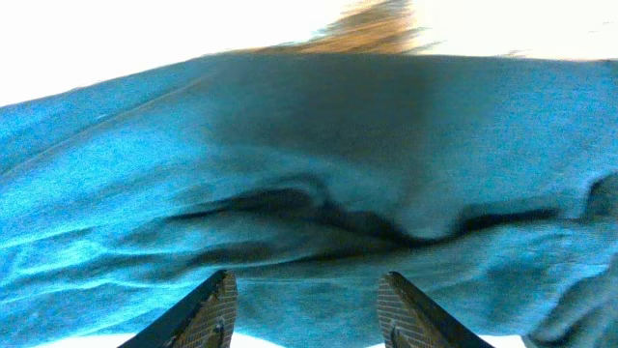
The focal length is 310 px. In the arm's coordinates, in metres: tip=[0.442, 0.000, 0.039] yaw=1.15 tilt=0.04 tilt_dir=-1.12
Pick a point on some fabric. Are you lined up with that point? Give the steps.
Fabric: at (310, 172)
Spot straight below the gripper: (309, 207)
Offset right in the image: about 0.001 m
Offset up in the image: about 0.017 m
Image right, in the arm's axes = (cos(yaw), sin(yaw)) = (cos(1.15), sin(1.15)) = (0.408, 0.913)
Image up, in the arm's axes = (-sin(yaw), cos(yaw)) = (-0.913, 0.408)
Move = offset right * image right + offset up * image up = 0.001 * (0.408, 0.913) + 0.017 * (-0.913, 0.408) = (-0.015, 0.008) m
Goal = tip + move = (0.442, 0.000) + (-0.015, 0.008) = (0.427, 0.008) m
Distance to move = sqrt((-0.015)^2 + 0.008^2) = 0.017 m
Lined up (within 0.02 m)? 0.017 < 0.02, so yes
